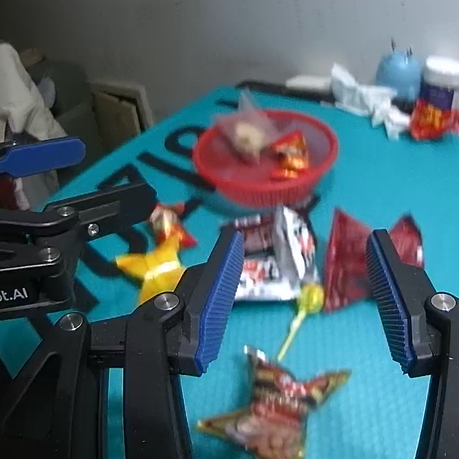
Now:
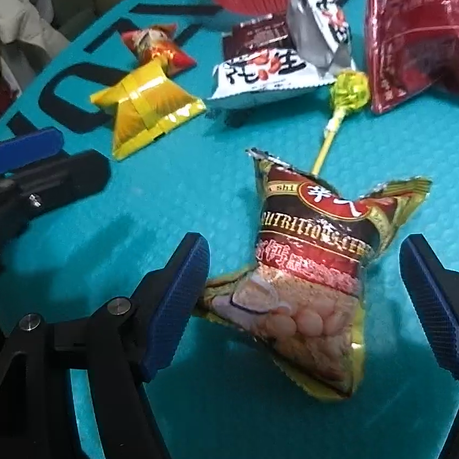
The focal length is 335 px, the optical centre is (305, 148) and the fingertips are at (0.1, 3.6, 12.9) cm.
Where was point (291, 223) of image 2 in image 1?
[268, 395]
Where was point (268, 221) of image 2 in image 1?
[256, 393]
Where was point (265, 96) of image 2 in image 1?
[252, 299]
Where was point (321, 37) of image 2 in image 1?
[294, 266]
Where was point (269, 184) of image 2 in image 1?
[257, 371]
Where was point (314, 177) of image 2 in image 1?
[282, 365]
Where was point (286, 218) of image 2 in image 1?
[266, 392]
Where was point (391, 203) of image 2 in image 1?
[325, 384]
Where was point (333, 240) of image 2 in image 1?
[290, 405]
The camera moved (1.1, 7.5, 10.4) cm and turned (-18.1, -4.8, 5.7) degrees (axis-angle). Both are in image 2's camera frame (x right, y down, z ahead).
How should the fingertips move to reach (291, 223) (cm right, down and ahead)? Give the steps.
Match in image 1: (268, 395)
Lens distortion: too large to triangulate
Depth by eye ≈ 11.2 cm
Right of the camera = (x - centre x) × depth / focal length = (291 - 305) × 11.2 / 335 = -0.5 cm
Down from the camera = (y - centre y) × depth / focal length = (223 - 148) × 11.2 / 335 = 2.5 cm
From the fingertips = (right, down, depth) - fingertips = (-0.5, 2.5, 11.2) - (0.1, 3.6, 12.9) = (-0.6, -1.1, -1.7) cm
Between the fingers? maybe
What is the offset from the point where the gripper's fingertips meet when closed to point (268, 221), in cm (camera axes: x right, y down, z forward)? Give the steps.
Match in image 1: (256, 393)
Lens distortion: too large to triangulate
Depth by eye ≈ 11.5 cm
Right of the camera = (x - centre x) × depth / focal length = (268 - 305) × 11.5 / 335 = -1.3 cm
Down from the camera = (y - centre y) × depth / focal length = (221 - 148) × 11.5 / 335 = 2.5 cm
From the fingertips = (right, down, depth) - fingertips = (-1.3, 2.5, 11.5) - (0.1, 3.6, 12.9) = (-1.4, -1.1, -1.4) cm
Between the fingers? maybe
